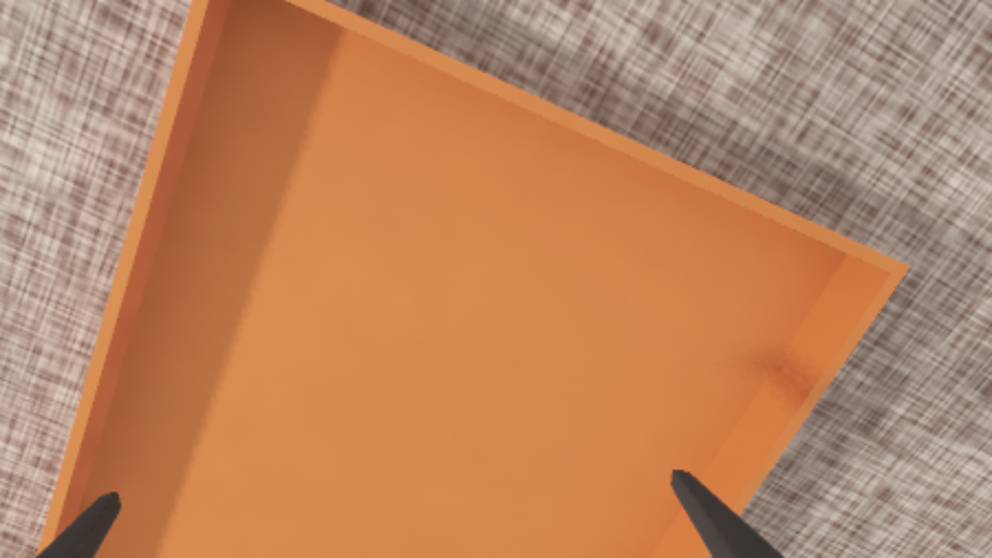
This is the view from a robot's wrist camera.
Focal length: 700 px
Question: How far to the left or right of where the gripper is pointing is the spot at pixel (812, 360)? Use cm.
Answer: I'd say 11.2 centimetres to the right.

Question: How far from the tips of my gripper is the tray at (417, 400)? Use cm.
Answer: Around 8.3 centimetres, I'd say.

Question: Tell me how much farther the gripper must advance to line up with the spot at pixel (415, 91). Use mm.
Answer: 81 millimetres ahead.

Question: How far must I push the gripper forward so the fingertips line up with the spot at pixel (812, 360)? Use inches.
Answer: 2.6 inches in the pointing direction.

